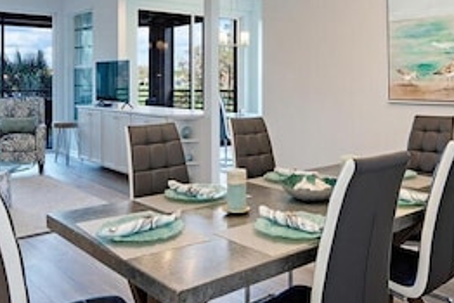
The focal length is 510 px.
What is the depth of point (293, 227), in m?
1.898
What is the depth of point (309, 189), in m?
2.412
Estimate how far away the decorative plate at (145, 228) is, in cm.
186.4
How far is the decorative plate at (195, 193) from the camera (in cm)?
245.1
